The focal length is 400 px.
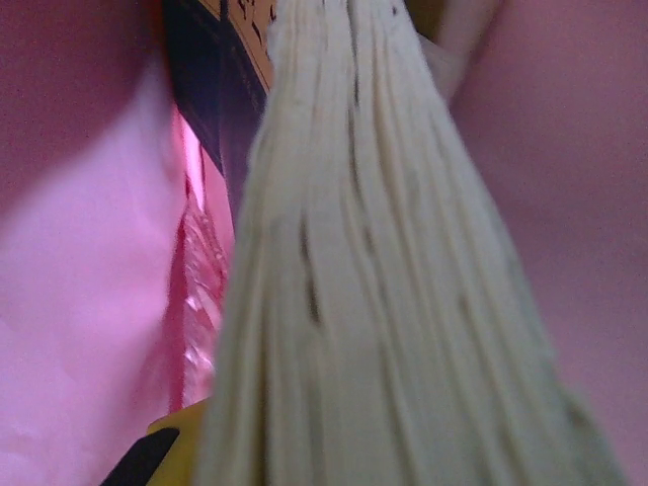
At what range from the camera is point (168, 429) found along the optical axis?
0.063 metres

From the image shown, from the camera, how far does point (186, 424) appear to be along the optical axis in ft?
0.214

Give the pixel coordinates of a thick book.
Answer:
(385, 304)

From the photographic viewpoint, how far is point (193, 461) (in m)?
0.056
